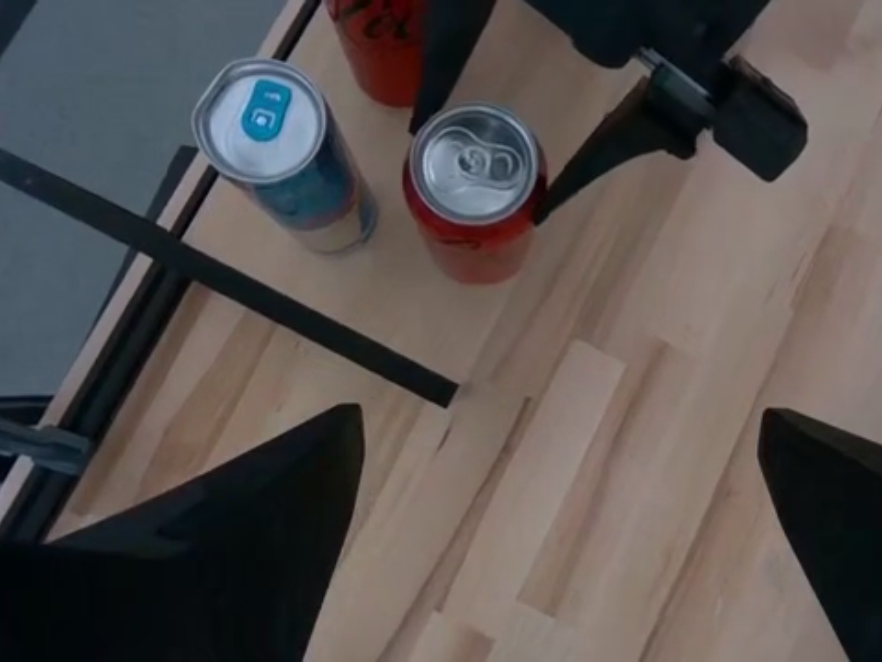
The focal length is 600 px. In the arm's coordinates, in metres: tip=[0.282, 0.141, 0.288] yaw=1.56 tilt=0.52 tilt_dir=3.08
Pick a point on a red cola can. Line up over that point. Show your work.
Red cola can: pixel (392, 28)
Where the gripper would land: (527, 439)
Error right in the image ≈ -0.071 m
Error up in the image ≈ 0.199 m
Image right, in the arm's axes = (cos(yaw), sin(yaw)) = (cos(1.56), sin(1.56)) = (0.011, 1.000)
Image up, in the arm's axes = (-sin(yaw), cos(yaw)) = (-1.000, 0.011)
Move = error right × image right + error up × image up = -0.071 × (0.011, 1.000) + 0.199 × (-1.000, 0.011) = (-0.200, -0.069) m
Goal = tip + move = (0.282, 0.141) + (-0.200, -0.069) = (0.082, 0.072) m
Distance to move = √((-0.200)² + (-0.069)²) = 0.212 m
Already lined up (within 0.02 m)? 0.212 ≥ 0.02, so no
